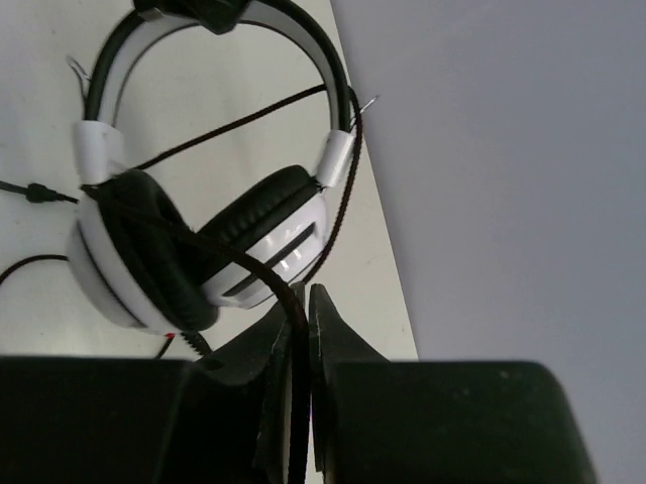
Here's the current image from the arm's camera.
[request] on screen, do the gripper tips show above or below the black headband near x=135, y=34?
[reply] below
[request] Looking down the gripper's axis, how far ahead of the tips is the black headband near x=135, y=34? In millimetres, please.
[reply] 154 millimetres
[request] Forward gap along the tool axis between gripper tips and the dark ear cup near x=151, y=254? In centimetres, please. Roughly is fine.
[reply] 5 centimetres
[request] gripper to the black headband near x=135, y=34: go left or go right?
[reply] left
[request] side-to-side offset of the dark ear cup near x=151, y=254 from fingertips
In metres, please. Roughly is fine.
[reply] left 0.09 metres
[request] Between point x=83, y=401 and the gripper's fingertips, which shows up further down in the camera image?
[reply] point x=83, y=401
